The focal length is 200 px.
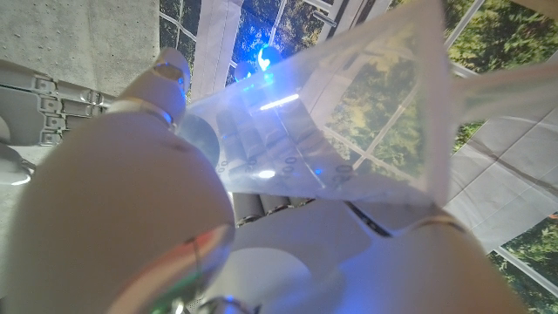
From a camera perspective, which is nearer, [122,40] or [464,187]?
[464,187]

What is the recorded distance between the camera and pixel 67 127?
0.262m

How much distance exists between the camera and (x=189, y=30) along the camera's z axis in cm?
62.4

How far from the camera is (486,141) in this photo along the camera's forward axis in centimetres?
32.3

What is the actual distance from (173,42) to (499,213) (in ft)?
3.086

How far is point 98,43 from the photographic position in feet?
2.065

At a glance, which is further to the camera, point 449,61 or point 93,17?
point 93,17

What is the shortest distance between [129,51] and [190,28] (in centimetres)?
27.1

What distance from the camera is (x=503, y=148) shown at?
1.029ft

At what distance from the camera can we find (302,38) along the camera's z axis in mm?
438

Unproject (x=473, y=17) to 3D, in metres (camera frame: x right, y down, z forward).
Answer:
(0.303, -0.202, 0.297)

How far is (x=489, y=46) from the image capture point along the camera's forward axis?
296 millimetres

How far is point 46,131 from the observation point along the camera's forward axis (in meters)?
0.247

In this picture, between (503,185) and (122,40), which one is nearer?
(503,185)

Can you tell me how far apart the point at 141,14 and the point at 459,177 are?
3.223 ft

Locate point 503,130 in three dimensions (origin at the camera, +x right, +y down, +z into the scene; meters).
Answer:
(0.362, -0.045, 0.309)

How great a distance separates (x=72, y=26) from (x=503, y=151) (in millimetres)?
1047
